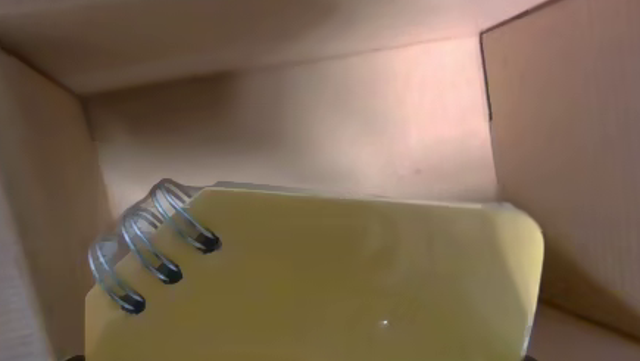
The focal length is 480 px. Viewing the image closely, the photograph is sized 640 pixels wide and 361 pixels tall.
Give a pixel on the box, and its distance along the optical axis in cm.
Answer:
[264, 111], 21.1 cm

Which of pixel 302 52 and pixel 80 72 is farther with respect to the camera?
pixel 302 52

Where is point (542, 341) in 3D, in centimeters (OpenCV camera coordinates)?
(9.3, 6.8, 20.1)

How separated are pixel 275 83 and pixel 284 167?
37mm

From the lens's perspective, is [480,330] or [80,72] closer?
[480,330]

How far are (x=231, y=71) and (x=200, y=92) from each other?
0.052ft

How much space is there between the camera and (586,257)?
19.9cm

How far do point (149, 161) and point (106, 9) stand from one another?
10.0 cm

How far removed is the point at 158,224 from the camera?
82 mm

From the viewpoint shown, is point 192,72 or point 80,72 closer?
point 80,72

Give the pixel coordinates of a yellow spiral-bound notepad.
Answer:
[308,332]

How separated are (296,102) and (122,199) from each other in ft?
0.28

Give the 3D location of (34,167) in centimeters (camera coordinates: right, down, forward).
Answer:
(-7.0, -0.3, 11.4)

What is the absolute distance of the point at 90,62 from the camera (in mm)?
145

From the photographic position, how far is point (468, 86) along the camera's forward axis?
0.24m

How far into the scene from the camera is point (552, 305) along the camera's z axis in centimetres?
22.4

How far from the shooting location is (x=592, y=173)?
0.615 ft

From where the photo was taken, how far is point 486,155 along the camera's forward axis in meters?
0.24

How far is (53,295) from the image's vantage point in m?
0.10
